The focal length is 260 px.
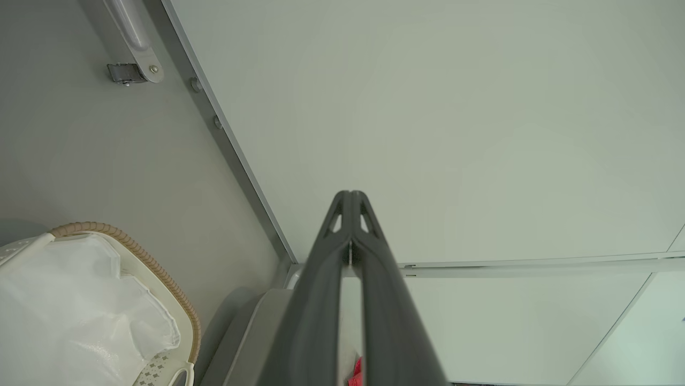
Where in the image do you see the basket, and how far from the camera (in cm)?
(157, 271), 36.0 cm

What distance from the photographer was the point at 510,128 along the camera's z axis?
21.29 inches

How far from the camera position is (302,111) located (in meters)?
0.595

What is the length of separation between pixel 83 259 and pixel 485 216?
0.803 metres

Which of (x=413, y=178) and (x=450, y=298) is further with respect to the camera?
(x=450, y=298)

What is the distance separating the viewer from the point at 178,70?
1.991 ft

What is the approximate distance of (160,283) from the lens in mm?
371

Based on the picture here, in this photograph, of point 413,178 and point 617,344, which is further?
point 617,344

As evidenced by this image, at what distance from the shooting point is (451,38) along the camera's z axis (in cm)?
46.7

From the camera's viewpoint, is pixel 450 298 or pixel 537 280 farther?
pixel 450 298

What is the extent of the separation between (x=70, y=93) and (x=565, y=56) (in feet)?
2.754

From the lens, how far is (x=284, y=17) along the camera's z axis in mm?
490

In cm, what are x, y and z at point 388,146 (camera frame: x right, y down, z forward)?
(10.8, -9.0, 61.4)

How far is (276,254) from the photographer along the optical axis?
0.951 meters

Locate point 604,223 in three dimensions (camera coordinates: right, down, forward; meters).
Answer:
(0.669, 0.102, 0.636)

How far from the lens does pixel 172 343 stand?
409mm

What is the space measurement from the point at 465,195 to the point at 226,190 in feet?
2.124

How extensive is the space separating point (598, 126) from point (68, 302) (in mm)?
939
